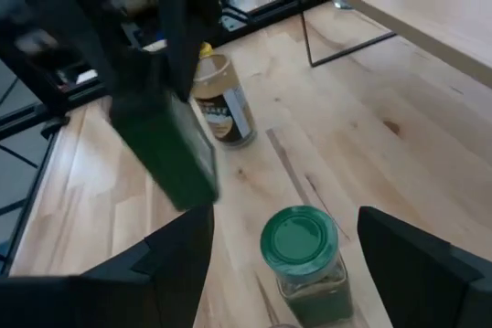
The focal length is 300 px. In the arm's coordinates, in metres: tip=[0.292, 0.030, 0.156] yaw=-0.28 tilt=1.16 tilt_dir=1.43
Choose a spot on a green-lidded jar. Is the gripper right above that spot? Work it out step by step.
Green-lidded jar: at (304, 260)
Spot straight below the gripper: (323, 293)
Gap right in the image: about -0.006 m
Gap up in the image: about 0.012 m
Image right, in the arm's axes = (cos(yaw), sin(yaw)) = (cos(-0.28), sin(-0.28)) = (0.961, -0.276)
Image up, in the arm's axes = (-sin(yaw), cos(yaw)) = (0.276, 0.961)
Move = gap right * image right + gap up * image up = -0.006 * (0.961, -0.276) + 0.012 * (0.276, 0.961) = (-0.002, 0.013) m
New position = tip + move = (0.292, 0.030) + (-0.002, 0.013) = (0.290, 0.043) m
Length of the move = sqrt((-0.002)^2 + 0.013^2) = 0.013 m
Lined up (within 0.02 m)? 0.013 < 0.02, so yes
